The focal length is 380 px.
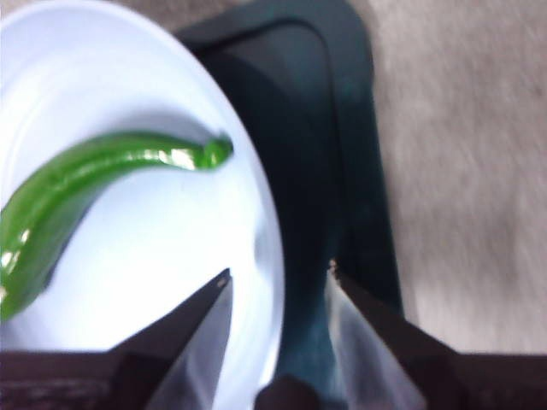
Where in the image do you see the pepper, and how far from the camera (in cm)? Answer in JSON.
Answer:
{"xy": [81, 192], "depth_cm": 16.2}

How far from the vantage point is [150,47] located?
0.139m

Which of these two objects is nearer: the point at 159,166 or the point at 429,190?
the point at 429,190

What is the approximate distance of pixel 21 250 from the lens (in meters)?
0.168

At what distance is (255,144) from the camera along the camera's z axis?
14.9 cm

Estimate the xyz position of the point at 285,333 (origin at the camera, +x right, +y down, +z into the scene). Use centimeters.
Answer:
(0.2, 5.2, 15.4)

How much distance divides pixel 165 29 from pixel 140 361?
143 mm

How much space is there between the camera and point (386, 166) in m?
0.131

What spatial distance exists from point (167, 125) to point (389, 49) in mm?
87

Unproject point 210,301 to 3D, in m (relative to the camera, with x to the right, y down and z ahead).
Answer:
(-0.018, 0.026, 0.102)

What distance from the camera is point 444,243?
0.420 feet

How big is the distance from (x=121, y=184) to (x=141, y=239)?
1.04 inches

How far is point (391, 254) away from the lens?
0.129 meters

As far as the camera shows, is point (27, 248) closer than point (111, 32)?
No

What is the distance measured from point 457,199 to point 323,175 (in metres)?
0.045

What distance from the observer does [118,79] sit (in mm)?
157

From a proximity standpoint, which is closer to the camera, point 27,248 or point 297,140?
point 297,140

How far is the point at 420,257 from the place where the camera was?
132 millimetres
